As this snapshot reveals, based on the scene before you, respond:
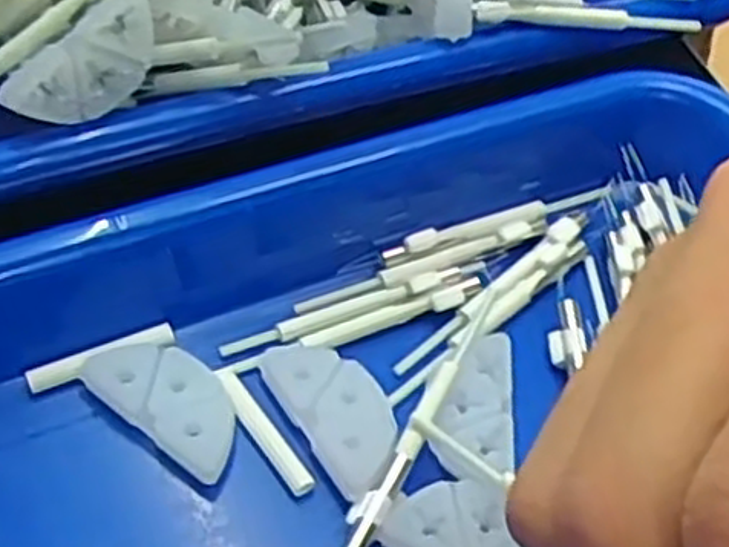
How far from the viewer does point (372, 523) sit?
0.688ft

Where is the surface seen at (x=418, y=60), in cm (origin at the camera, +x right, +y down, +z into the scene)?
(1.4, -5.5, 26.6)

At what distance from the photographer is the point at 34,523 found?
8.34 inches

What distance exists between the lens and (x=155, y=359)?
0.229 meters

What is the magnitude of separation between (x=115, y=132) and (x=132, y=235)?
2.8cm

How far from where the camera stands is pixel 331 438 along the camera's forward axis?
0.221m

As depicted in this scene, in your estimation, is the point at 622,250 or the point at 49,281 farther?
the point at 622,250

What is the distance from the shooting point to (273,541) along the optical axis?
21.3 cm

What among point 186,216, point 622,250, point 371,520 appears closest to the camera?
point 371,520

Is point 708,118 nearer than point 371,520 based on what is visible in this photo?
No

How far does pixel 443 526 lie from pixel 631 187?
0.390 feet

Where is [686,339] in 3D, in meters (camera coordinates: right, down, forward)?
(0.039, 0.008, 0.127)

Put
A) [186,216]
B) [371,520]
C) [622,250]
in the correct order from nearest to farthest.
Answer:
[371,520], [186,216], [622,250]

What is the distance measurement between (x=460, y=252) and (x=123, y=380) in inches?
3.54

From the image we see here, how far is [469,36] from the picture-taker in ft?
0.878

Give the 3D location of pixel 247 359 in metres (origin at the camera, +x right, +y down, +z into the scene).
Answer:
(-0.027, 0.020, 0.239)

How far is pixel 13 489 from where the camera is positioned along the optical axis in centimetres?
21.7

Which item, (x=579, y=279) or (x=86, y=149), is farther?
(x=579, y=279)

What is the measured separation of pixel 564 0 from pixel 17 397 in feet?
0.569

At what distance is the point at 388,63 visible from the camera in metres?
0.264

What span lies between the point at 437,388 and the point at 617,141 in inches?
3.81

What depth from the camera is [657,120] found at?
0.912 ft
